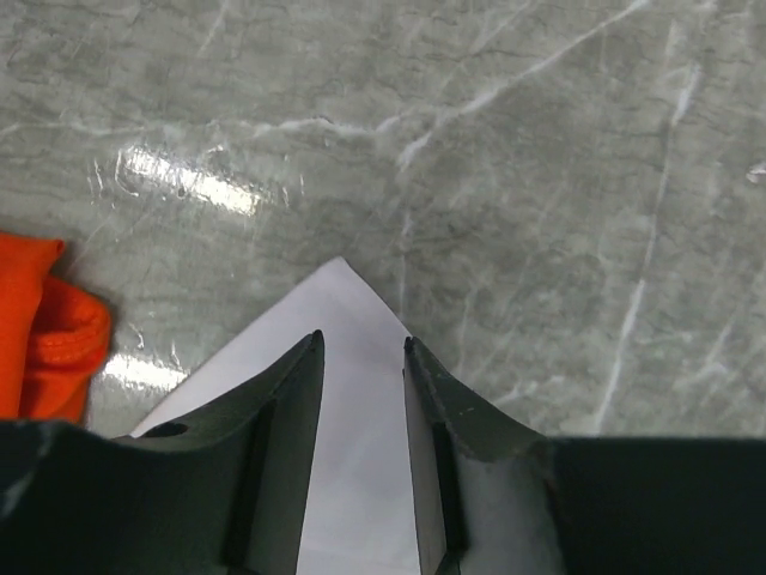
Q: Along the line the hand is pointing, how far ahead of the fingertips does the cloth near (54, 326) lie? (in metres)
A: 0.019 metres.
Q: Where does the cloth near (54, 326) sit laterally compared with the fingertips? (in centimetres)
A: Left by 11.9 centimetres.
